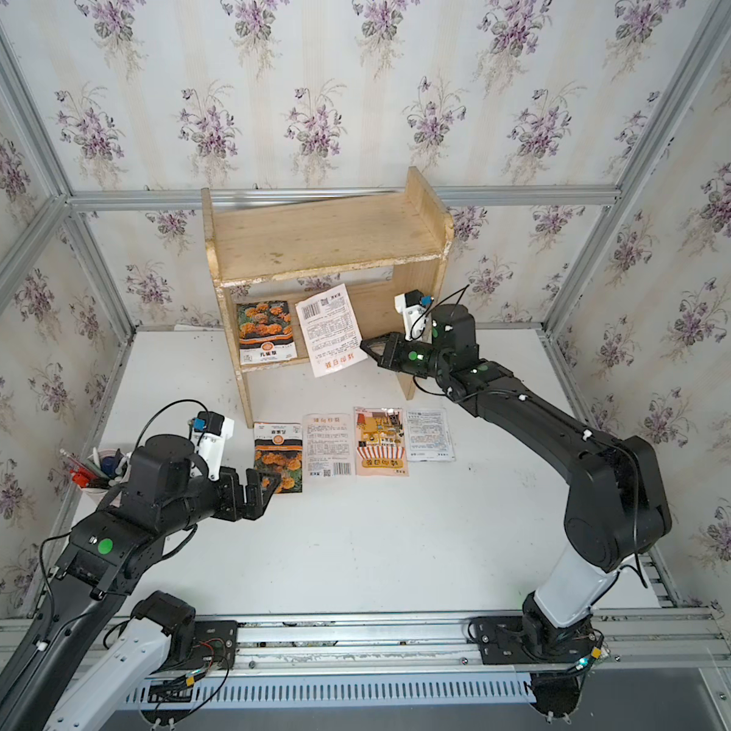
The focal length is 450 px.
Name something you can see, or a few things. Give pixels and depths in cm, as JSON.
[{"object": "white barcode seed bag", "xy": [328, 437], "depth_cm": 100.9}, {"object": "white text seed bag", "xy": [429, 435], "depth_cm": 101.0}, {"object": "colourful popcorn seed bag", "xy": [380, 434], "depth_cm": 101.1}]
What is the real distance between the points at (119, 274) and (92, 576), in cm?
86.5
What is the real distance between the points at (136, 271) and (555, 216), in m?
1.02
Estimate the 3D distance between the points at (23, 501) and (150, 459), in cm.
54.5
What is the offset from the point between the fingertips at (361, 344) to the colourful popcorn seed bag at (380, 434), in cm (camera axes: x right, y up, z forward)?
5.6, -19.6, 15.9
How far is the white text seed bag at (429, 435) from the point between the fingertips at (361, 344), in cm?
30.3
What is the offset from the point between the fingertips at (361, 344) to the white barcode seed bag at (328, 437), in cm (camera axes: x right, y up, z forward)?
-6.2, -20.1, 15.7
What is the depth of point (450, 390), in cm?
67.2
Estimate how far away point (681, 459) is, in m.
0.86
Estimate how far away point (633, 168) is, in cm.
91.3
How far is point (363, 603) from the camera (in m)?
0.79
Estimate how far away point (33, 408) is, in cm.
89.0
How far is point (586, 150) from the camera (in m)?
0.92
